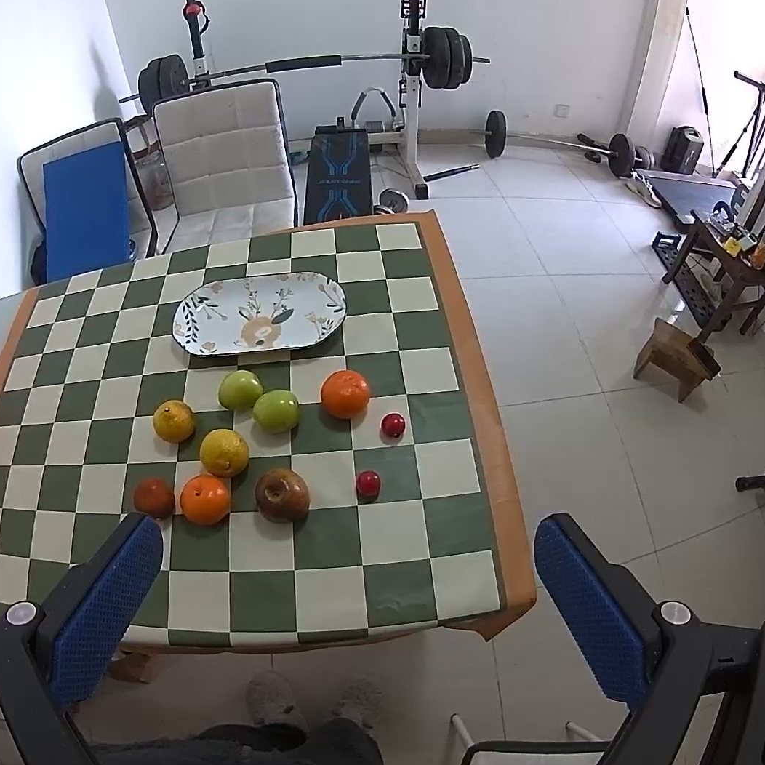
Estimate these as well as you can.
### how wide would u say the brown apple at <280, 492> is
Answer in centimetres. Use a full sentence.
The true width of the brown apple at <280, 492> is 6.2 centimetres.

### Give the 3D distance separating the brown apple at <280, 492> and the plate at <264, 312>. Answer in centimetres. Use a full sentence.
The direct distance between the brown apple at <280, 492> and the plate at <264, 312> works out to 31.6 centimetres.

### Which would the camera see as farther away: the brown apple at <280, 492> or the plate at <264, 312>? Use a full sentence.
Between the brown apple at <280, 492> and the plate at <264, 312>, the more distant from the lens is the plate.

